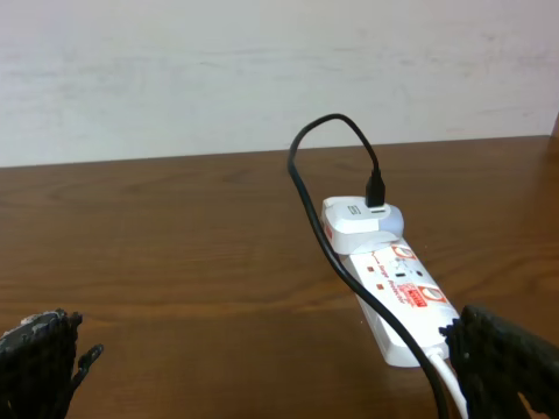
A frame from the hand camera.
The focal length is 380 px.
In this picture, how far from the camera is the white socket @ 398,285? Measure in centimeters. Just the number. 31.6
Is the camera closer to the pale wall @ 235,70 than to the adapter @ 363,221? no
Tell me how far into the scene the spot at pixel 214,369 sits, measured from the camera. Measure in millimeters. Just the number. 275
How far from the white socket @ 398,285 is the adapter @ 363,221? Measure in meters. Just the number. 0.063
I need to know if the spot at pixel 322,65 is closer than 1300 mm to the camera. yes
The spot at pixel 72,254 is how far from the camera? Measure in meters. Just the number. 0.388
